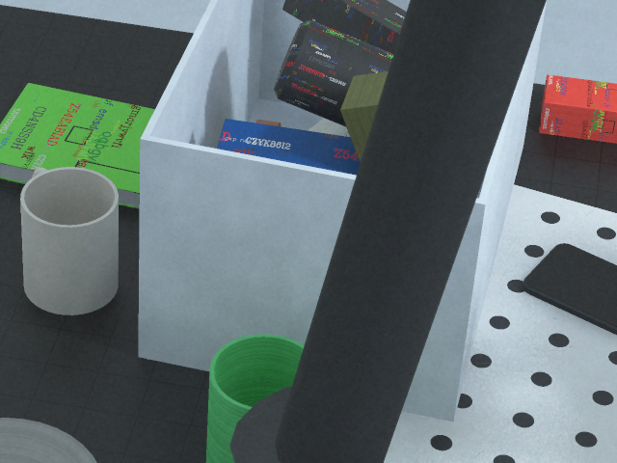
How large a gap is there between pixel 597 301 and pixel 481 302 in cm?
10.7

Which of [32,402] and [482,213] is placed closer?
[482,213]

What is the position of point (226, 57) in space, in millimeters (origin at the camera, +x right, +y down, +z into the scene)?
(-70, -149, 1724)

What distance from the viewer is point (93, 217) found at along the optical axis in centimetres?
169.5

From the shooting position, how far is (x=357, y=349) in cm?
119.5

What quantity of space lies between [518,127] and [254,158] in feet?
1.058

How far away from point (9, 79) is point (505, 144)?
56.7 centimetres

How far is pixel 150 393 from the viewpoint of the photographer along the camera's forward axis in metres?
1.602

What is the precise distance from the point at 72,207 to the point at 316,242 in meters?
0.271

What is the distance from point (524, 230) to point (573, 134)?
15.2 cm

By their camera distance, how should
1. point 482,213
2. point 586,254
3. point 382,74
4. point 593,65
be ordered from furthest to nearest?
point 593,65
point 586,254
point 382,74
point 482,213

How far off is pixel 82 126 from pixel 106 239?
230mm

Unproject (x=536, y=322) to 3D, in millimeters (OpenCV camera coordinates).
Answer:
(192, 77, 1695)

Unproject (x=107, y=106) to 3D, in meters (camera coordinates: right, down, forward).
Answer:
(-0.186, -0.116, 1.866)

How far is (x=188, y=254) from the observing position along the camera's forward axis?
155.3 cm

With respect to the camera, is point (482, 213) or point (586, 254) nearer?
point (482, 213)

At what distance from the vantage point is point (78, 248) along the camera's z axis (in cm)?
162.4

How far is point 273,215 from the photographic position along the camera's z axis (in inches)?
59.46

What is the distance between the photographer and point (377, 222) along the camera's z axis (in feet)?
3.762

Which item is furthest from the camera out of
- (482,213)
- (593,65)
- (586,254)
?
(593,65)

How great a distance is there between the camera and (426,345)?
1555 millimetres

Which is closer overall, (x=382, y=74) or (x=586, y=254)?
(x=382, y=74)

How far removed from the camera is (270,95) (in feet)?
6.269
